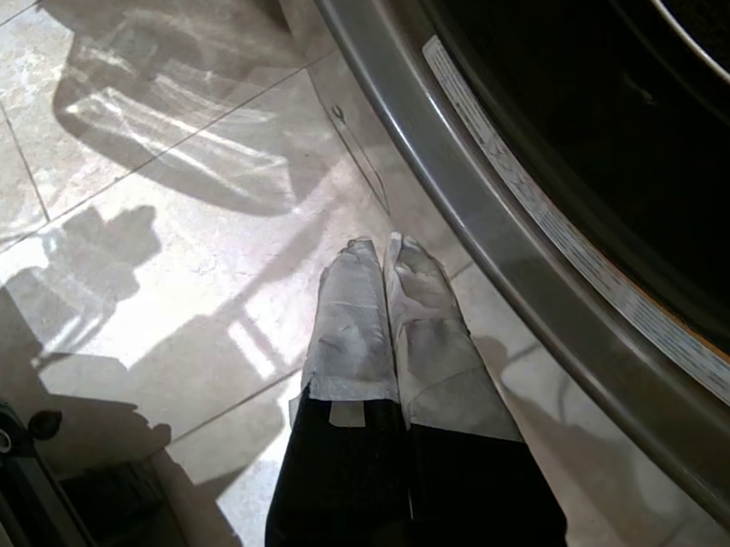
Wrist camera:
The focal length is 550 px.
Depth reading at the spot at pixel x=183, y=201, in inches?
Close to 27.2 in.
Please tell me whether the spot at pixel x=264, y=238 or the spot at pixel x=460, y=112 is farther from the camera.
The spot at pixel x=264, y=238 is further away.
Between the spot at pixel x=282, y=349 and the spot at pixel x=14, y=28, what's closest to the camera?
The spot at pixel x=282, y=349 is nearer the lens.
